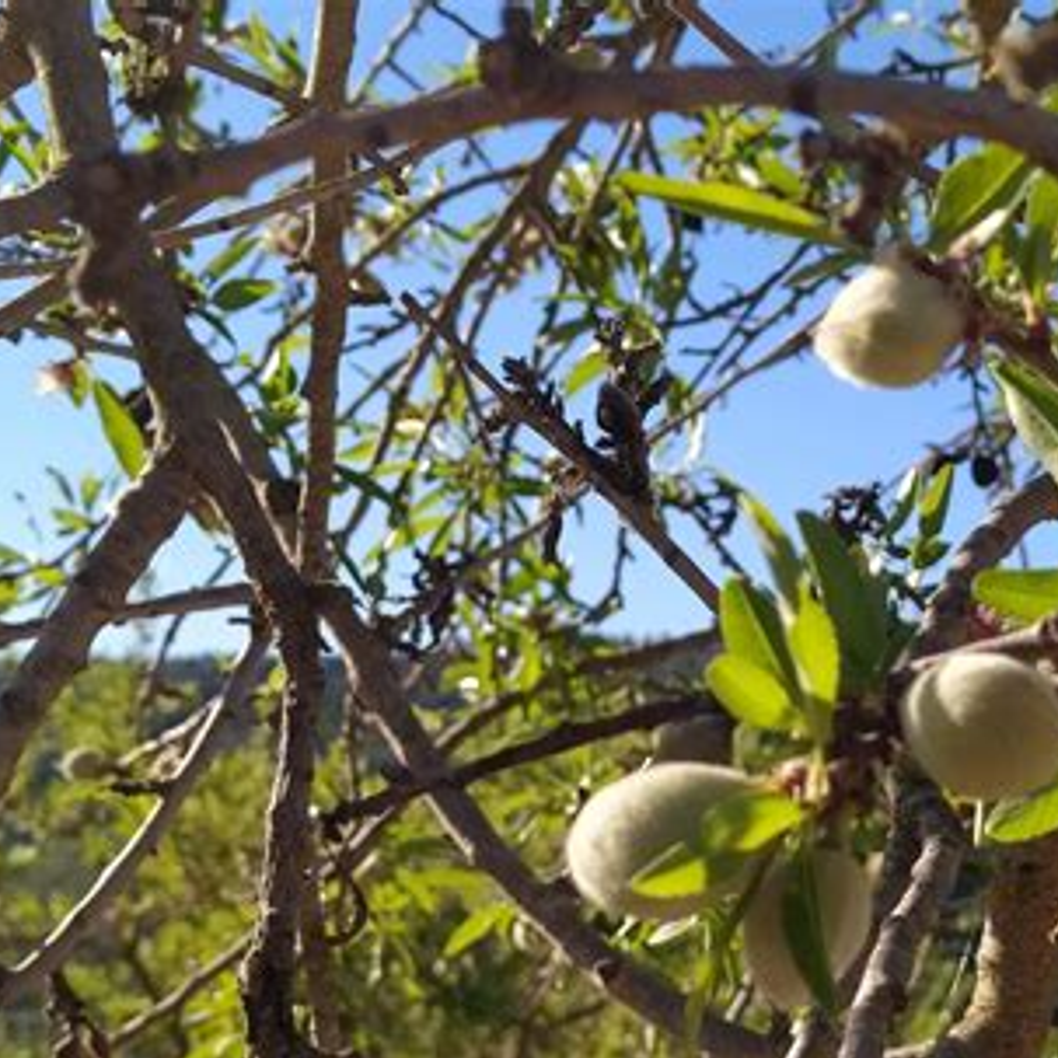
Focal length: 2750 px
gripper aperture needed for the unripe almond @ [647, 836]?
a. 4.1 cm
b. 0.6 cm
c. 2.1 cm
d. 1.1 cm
c
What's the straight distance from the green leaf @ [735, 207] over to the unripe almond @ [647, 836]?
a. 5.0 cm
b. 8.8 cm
b
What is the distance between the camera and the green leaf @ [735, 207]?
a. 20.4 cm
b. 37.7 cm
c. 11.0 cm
b
